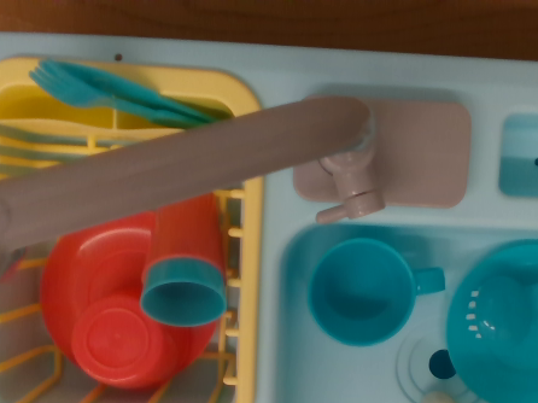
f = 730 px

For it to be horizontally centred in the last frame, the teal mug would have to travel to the left.
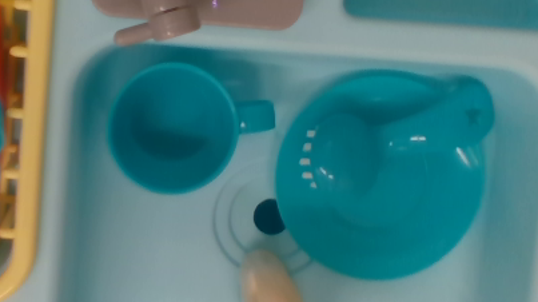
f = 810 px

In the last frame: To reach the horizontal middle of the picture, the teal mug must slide right.
